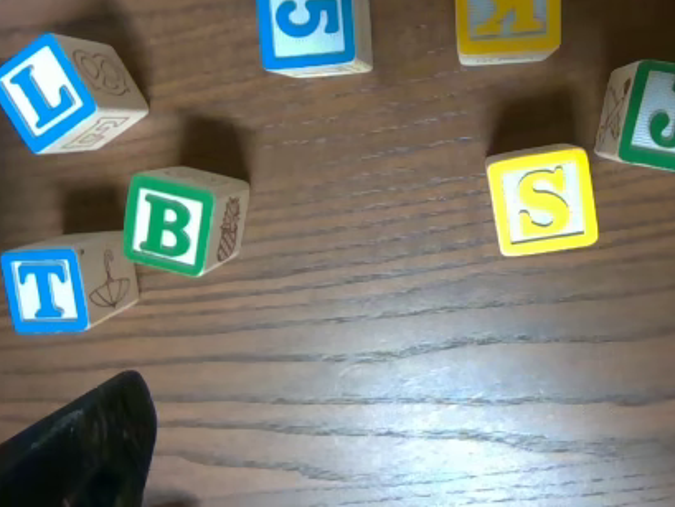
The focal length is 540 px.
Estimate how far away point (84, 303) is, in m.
0.185
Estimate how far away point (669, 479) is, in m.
0.202
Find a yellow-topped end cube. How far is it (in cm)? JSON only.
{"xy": [540, 184], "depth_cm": 16.2}
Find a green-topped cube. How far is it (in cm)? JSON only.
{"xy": [669, 109], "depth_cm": 15.4}
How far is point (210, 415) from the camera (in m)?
0.221
